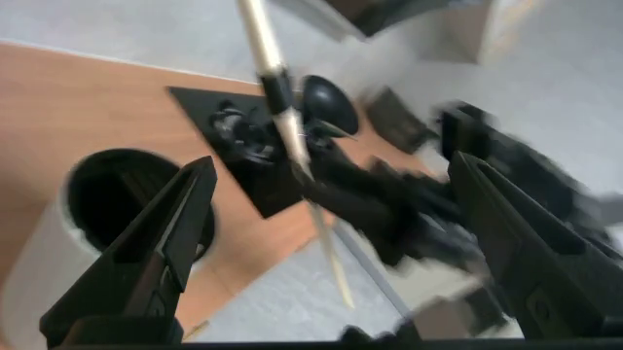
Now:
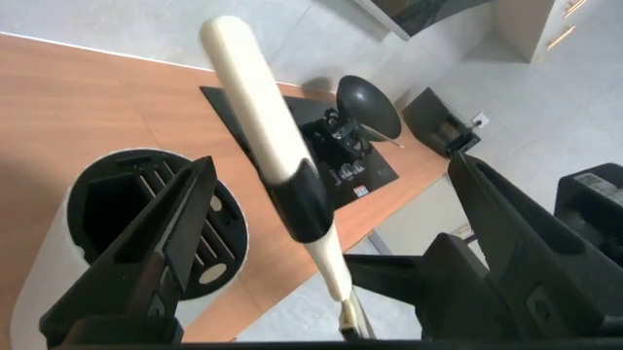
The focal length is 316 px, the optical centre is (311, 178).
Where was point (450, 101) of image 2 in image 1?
[407, 98]
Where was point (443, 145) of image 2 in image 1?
[402, 140]
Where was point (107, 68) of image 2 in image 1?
[72, 69]
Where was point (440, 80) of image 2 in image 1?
[397, 78]
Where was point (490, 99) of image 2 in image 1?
[443, 97]
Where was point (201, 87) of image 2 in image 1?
[167, 87]
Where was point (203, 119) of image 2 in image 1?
[170, 118]
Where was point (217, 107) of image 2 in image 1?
[183, 106]
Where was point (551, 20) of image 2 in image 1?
[491, 27]
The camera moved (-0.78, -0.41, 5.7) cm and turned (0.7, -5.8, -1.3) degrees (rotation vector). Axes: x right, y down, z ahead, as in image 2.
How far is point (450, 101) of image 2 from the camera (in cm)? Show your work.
In image 1: (407, 98)
Lens distortion: small
Corrected for the turn = (407, 98) rotated by (-0.7, 5.8, 1.3) degrees = (445, 102)
Shift in x = 445 - 450 = -5 px, too small to triangulate
Depth by eye ≈ 190.6 cm
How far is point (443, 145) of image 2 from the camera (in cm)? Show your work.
In image 1: (402, 140)
Lens distortion: small
Corrected for the turn = (402, 140) rotated by (-0.7, 5.8, 1.3) degrees = (438, 145)
Shift in x = 438 - 443 = -5 px, too small to triangulate
Depth by eye ≈ 178.6 cm
